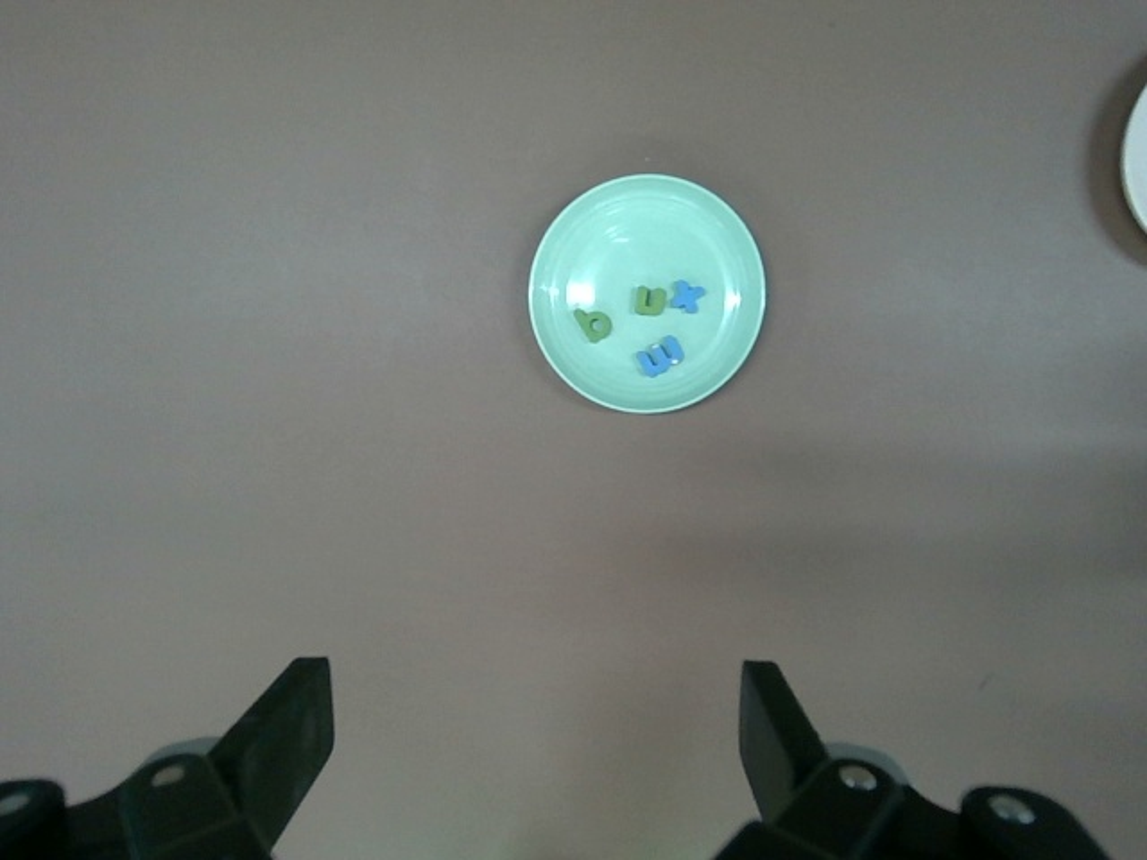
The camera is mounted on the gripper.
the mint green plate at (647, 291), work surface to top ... 2.1 centimeters
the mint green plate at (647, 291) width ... 19.8 centimeters
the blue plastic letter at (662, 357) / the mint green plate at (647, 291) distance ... 5.9 centimeters
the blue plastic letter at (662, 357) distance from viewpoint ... 60.9 centimeters
